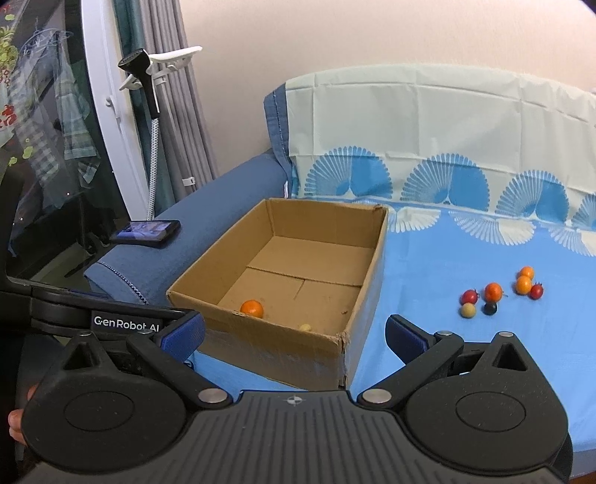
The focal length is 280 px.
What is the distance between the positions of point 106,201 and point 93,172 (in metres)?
0.20

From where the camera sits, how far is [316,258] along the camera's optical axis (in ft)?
1.93

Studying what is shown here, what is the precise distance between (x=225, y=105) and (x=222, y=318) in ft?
3.27

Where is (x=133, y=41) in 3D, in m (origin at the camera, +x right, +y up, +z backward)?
(-0.616, 0.788, -0.695)

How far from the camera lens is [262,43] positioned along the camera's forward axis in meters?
0.83

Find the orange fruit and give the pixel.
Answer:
[251, 309]

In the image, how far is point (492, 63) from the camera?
562 mm

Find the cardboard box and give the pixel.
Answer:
[368,268]

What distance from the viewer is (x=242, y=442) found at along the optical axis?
42mm

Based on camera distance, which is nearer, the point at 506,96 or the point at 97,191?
the point at 506,96

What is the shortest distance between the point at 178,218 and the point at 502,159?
33.16 inches

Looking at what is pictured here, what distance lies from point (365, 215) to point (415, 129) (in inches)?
13.34

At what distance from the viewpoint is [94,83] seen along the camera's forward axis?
0.79m

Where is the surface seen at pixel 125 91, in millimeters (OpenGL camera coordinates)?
(-700, 652, -850)

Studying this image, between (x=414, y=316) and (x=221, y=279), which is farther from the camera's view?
(x=221, y=279)

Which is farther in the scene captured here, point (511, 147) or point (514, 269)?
point (511, 147)

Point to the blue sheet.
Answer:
[447, 253]

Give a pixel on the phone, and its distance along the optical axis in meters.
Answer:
(145, 231), 0.490 meters

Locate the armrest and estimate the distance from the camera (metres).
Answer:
(223,190), 0.675 metres

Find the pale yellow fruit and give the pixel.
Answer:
(306, 327)

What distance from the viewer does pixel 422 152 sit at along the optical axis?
68.1 cm

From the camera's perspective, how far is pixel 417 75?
60.4cm

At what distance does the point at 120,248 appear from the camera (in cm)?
46.6
